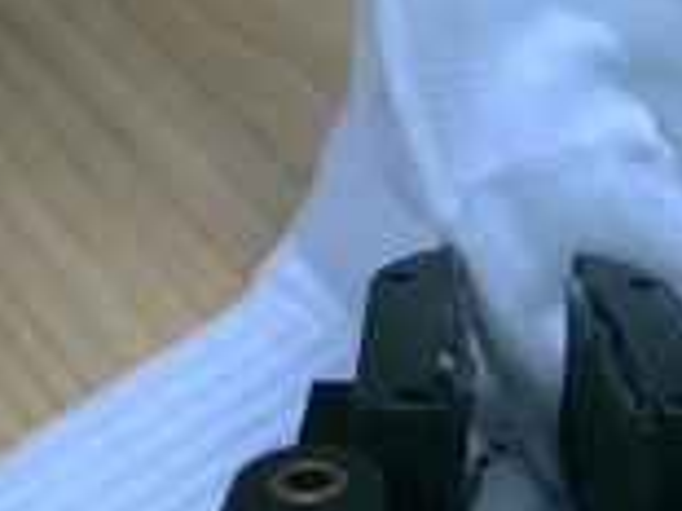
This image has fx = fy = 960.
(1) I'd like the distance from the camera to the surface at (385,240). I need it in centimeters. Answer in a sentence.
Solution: The surface at (385,240) is at a depth of 11.4 centimeters.
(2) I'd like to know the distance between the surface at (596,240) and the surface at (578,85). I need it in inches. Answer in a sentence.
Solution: The direct distance between the surface at (596,240) and the surface at (578,85) works out to 0.7 inches.
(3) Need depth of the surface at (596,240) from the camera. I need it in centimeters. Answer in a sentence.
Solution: The distance between the lens and the surface at (596,240) is 9.9 centimeters.
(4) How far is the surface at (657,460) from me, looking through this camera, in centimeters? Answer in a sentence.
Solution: Seen from the camera, the surface at (657,460) lies at a depth of 6.6 centimeters.
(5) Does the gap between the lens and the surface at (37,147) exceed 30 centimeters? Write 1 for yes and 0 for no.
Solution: 0
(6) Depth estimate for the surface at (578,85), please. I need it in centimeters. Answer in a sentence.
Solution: Relative to the camera, the surface at (578,85) sits at a depth of 10.1 centimeters.
